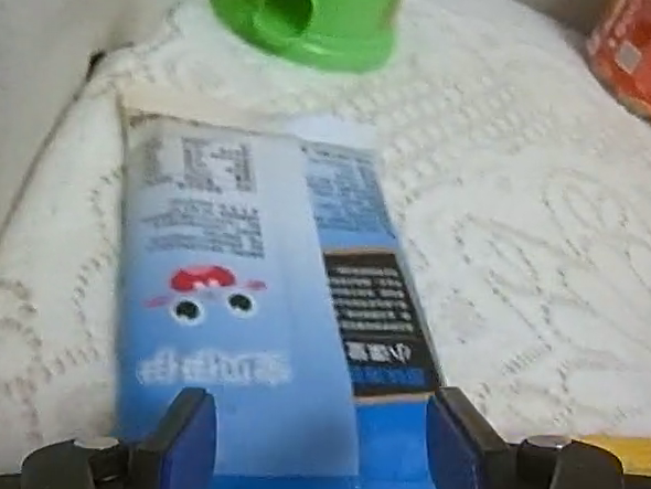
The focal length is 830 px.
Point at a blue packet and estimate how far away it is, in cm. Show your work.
Position in the image: (263, 276)
Endpoints: (121, 300), (416, 303)
Span in the image = sqrt((416 - 121)**2 + (303 - 300)**2) = 295 px
Physical span ~ 8.2 cm
Distance from the camera = focal length * physical span / span in the image = 830 * 8.2 / 295 = 23.1 cm
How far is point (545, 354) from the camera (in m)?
0.264
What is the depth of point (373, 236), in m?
0.248
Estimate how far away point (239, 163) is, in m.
0.253
